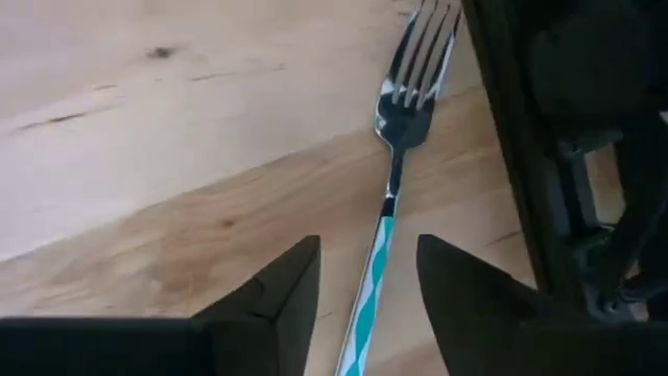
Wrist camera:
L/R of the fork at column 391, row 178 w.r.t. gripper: Right
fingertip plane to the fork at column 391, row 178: 0.035 m
